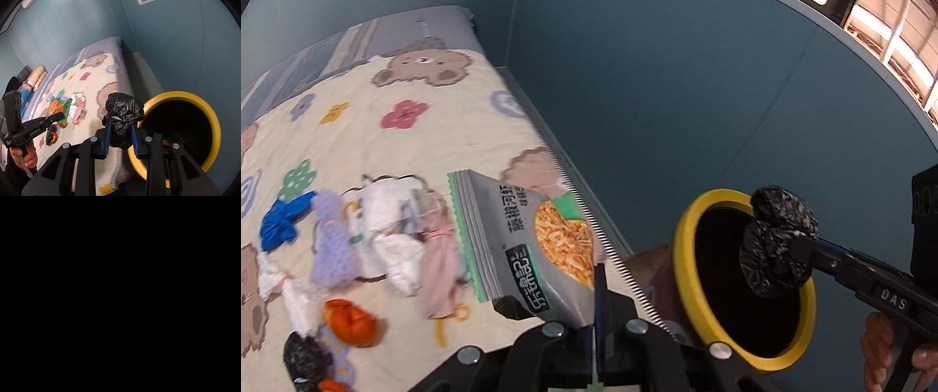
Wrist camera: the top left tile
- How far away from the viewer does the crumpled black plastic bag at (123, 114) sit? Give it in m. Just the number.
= 0.113
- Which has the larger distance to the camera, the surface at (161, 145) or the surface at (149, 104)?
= surface at (149, 104)
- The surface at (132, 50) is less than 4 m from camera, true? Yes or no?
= Yes
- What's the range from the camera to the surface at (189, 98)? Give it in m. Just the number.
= 0.231
